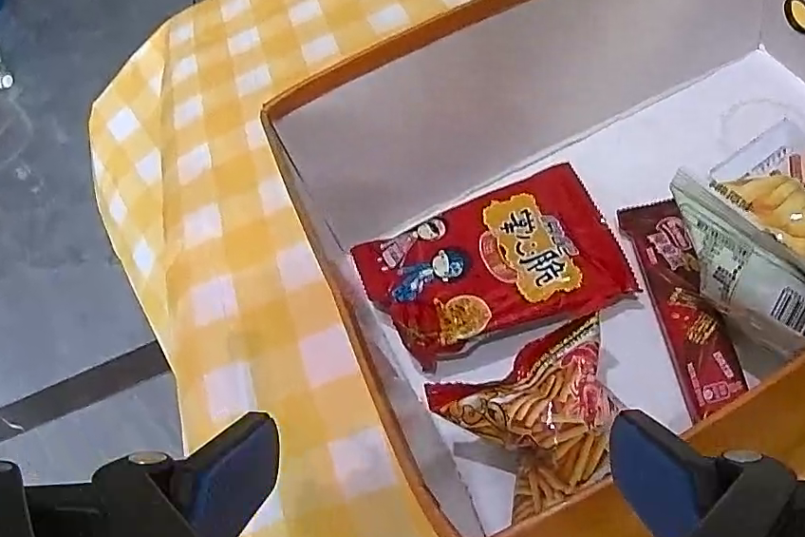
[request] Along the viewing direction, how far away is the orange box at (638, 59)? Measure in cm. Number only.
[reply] 37.4
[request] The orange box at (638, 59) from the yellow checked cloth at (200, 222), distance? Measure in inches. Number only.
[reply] 11.2
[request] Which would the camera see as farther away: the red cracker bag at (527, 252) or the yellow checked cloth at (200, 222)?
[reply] yellow checked cloth
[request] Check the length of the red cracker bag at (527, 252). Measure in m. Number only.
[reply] 0.114
